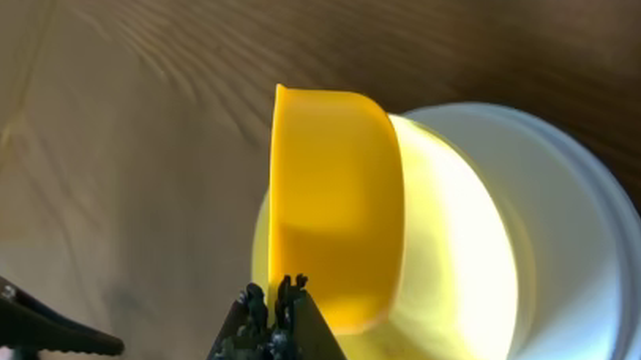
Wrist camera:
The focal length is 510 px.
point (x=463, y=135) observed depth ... 22 centimetres.
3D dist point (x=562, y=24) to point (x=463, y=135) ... 7 centimetres.
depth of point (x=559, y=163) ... 20 centimetres.
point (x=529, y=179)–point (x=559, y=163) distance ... 1 centimetre.
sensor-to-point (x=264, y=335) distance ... 8 centimetres.
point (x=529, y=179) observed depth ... 21 centimetres.
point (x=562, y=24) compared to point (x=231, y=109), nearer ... Point (x=562, y=24).
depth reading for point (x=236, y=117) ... 40 centimetres.
